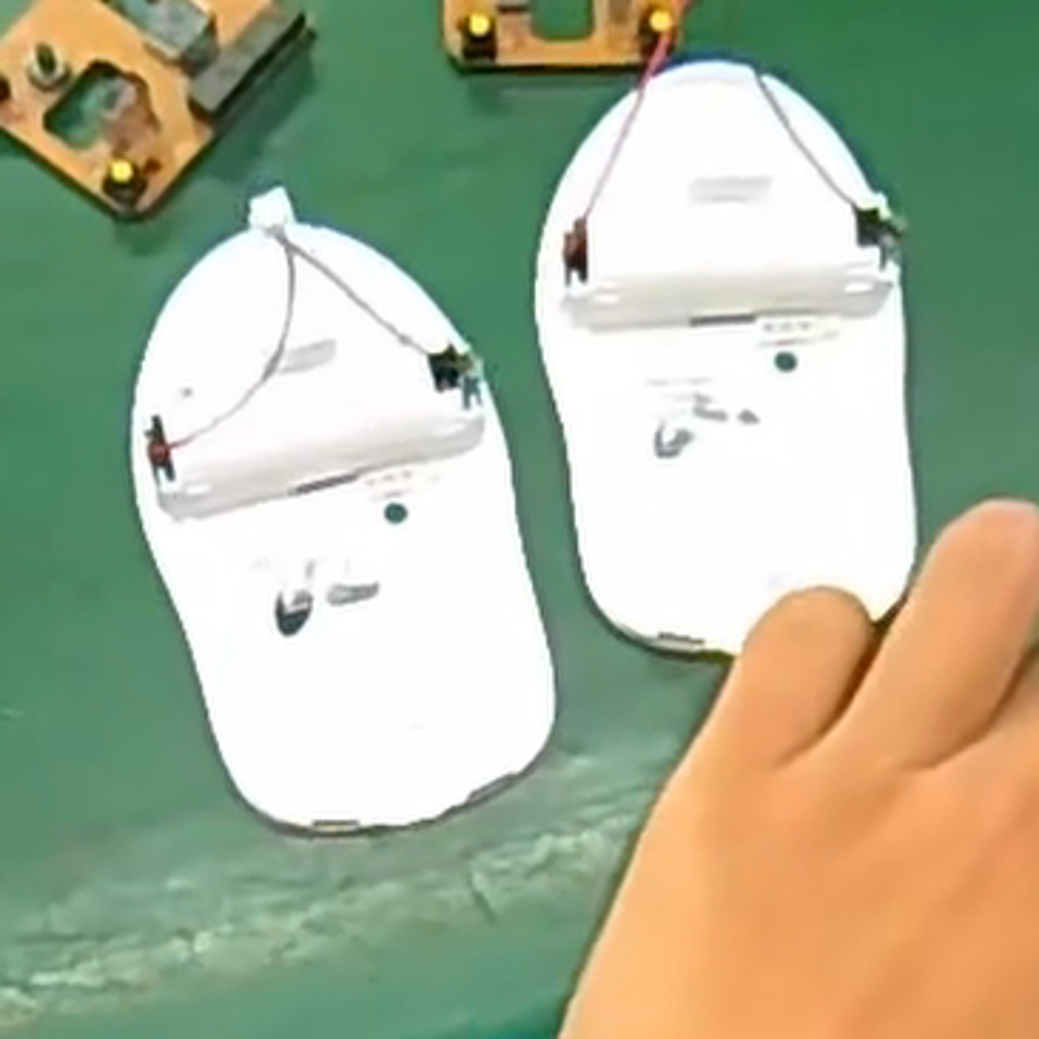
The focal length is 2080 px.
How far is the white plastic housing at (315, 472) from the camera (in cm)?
33.0
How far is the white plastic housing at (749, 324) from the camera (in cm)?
33.5
